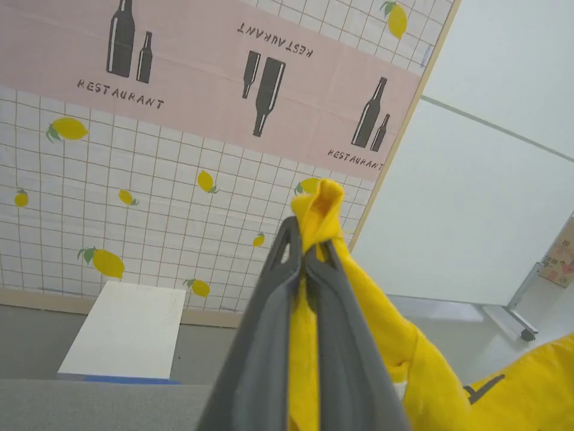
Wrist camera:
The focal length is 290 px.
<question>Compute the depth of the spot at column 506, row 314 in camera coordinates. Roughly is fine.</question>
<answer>About 159 cm from the camera.</answer>
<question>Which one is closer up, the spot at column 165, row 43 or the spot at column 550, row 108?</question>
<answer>The spot at column 165, row 43 is closer to the camera.</answer>
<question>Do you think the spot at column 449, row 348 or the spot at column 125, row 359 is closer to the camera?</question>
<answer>Going with the spot at column 125, row 359.</answer>
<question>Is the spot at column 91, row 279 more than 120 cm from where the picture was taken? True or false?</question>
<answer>False</answer>
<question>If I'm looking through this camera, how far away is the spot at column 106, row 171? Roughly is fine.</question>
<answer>Roughly 70 cm.</answer>
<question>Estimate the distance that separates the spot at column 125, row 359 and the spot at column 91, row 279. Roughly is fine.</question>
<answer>Straight line: 29 cm.</answer>
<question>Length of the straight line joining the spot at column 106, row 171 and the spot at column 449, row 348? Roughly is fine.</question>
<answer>Approximately 143 cm.</answer>
